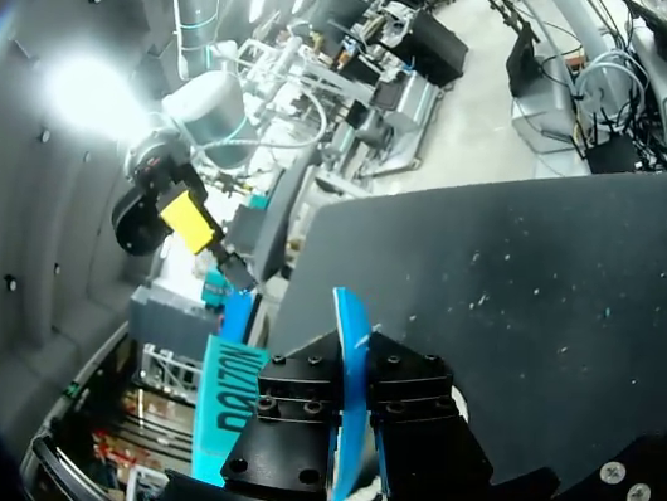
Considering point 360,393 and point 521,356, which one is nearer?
point 360,393

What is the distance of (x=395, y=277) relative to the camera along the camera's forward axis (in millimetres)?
283

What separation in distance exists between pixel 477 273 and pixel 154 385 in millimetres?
4703

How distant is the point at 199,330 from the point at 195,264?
413.9 centimetres

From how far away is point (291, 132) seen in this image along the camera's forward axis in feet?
13.77

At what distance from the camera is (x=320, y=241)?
565mm

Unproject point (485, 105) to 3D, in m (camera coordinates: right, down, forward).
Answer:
(0.885, -0.860, 1.216)

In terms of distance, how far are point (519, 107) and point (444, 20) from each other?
2.76 meters

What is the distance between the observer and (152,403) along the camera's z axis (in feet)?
9.17

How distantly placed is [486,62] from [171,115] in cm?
197.2

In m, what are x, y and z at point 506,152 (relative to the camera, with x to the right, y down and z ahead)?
(0.806, -0.455, 0.996)

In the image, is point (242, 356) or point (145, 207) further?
point (242, 356)

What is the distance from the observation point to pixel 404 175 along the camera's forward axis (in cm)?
181.2

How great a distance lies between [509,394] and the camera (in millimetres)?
122

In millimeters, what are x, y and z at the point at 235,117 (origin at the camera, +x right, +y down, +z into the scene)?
(-154, -201, 354)

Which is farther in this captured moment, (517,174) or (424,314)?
(517,174)

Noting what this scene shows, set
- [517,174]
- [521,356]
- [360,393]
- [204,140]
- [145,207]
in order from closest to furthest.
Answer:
[360,393], [521,356], [145,207], [204,140], [517,174]

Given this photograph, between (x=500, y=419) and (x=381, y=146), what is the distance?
226.0cm

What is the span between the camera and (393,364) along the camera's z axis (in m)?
0.08

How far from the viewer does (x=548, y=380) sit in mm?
103

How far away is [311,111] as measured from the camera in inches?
136.66

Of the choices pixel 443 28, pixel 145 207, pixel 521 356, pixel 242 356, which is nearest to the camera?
pixel 521 356

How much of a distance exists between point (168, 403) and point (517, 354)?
4518 mm
